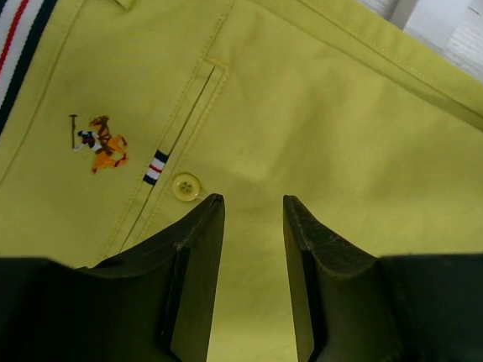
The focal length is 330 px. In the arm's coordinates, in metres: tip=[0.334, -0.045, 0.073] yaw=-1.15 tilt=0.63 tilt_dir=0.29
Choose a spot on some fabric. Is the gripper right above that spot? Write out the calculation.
Fabric: at (235, 78)
Going straight down, the gripper lands at: (248, 179)
Error right in the image ~ -0.005 m
Error up in the image ~ 0.054 m
Image right, in the arm's axes = (cos(yaw), sin(yaw)) = (cos(-1.15), sin(-1.15)) = (0.408, -0.913)
Image up, in the arm's axes = (-sin(yaw), cos(yaw)) = (0.913, 0.408)
Move = error right * image right + error up * image up = -0.005 * (0.408, -0.913) + 0.054 * (0.913, 0.408) = (0.047, 0.027) m
Target = tip + move = (0.334, -0.045) + (0.047, 0.027) = (0.381, -0.018) m
Length of the move = sqrt(0.047**2 + 0.027**2) = 0.054 m
Lined up (within 0.02 m)? 0.054 >= 0.02, so no
